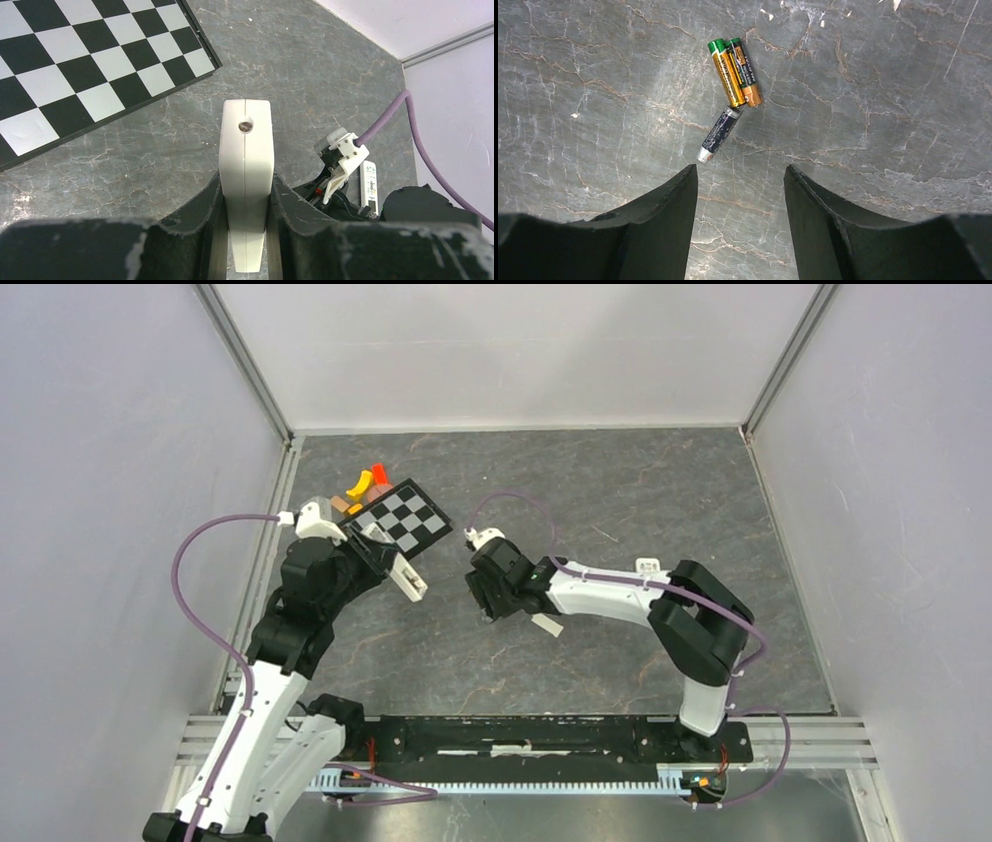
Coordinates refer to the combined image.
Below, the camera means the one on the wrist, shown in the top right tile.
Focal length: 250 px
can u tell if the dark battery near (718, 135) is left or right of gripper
left
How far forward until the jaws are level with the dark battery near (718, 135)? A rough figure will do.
1 in
